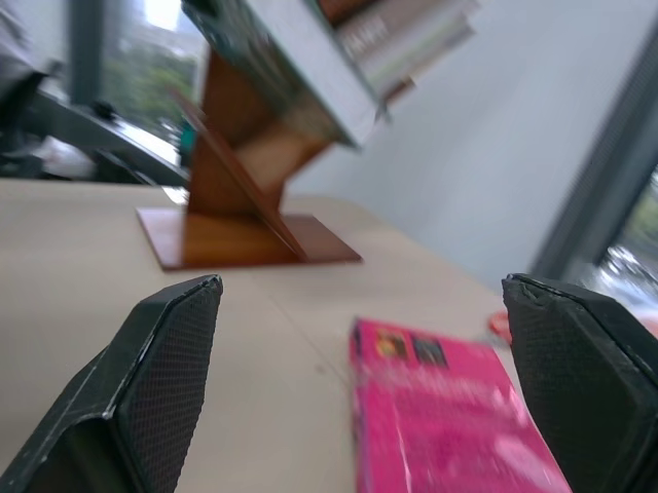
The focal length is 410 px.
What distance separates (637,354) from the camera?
6.3 cm

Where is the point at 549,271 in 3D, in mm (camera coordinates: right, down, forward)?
(452, 49, 798)

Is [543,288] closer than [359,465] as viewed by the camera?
Yes

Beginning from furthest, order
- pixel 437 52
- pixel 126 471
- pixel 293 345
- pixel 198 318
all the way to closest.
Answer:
pixel 437 52, pixel 293 345, pixel 198 318, pixel 126 471

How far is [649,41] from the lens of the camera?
2.414 ft

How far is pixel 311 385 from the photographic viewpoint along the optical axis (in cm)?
35.4

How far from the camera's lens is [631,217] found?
2.698 ft

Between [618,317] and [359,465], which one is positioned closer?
[618,317]

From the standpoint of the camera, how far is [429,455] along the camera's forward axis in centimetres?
27.0

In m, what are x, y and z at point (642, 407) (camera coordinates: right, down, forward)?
(0.046, 0.023, 0.058)

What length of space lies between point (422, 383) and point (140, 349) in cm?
31.0

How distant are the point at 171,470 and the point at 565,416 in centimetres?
7.2

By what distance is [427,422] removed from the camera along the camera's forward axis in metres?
0.297

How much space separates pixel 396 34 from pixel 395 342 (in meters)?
0.378

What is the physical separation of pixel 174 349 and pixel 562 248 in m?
0.875

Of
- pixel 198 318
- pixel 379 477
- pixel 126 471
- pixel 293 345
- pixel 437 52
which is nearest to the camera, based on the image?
pixel 126 471

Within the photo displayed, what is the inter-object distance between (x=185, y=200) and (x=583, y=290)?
2.039 feet

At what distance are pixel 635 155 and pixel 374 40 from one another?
0.628 m

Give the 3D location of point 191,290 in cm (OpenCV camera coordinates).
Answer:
(-2.8, 0.9, 8.8)

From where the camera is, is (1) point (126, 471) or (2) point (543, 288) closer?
(1) point (126, 471)

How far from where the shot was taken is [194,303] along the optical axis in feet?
0.280

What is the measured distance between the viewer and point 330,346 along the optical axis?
41.1 centimetres

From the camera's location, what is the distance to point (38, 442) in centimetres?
5.5
